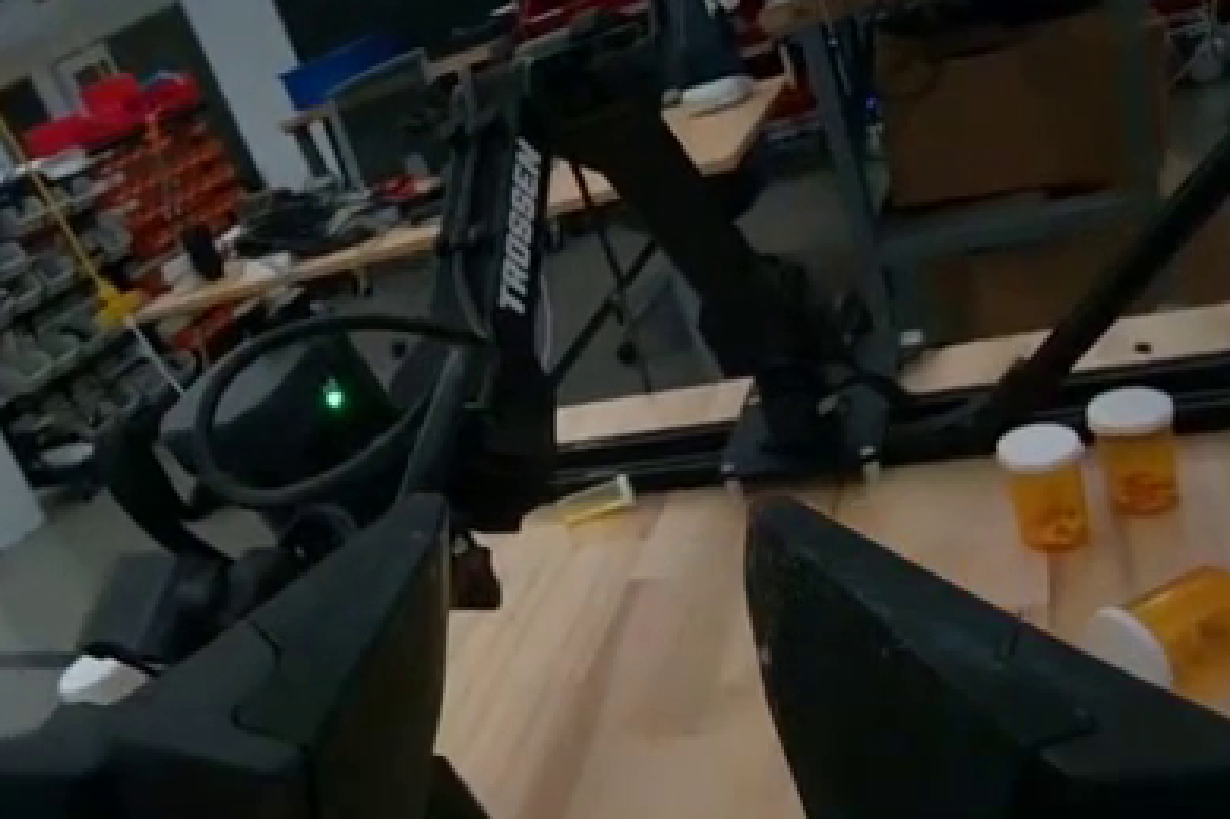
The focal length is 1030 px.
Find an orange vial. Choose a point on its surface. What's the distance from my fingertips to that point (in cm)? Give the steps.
Where the fingertips would meet: pixel (613, 551), depth ≈ 11.0 cm
Orange vial: pixel (1035, 447), depth ≈ 62.3 cm
Ahead = object depth − fingertip depth = 62.3 − 11.0 = 51.3 cm
Right of the fingertips ≈ 30.6 cm
Down from the fingertips ≈ 2.7 cm
Straight-line distance = √(ahead² + right² + down²) = √(51.3² + 30.6² + 2.7²) = 59.8 cm
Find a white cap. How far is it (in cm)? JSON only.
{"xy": [1133, 409], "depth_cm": 61.4}
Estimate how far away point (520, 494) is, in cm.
42.7
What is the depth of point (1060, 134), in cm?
219.7
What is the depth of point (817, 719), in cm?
8.8
